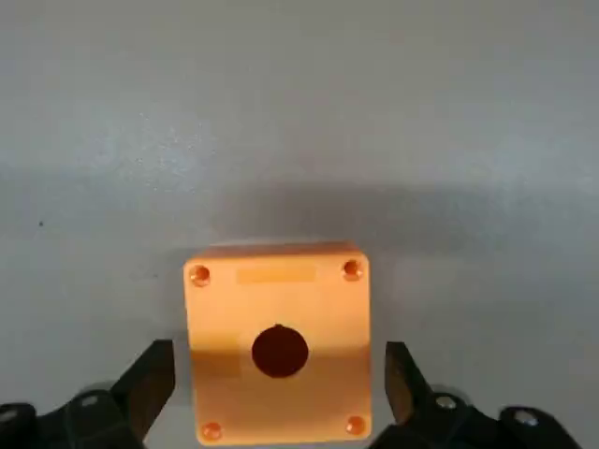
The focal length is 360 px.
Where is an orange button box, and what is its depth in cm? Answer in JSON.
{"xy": [278, 309], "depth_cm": 14.1}
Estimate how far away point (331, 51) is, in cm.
15.9
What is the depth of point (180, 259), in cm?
16.8
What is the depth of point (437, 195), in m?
0.167
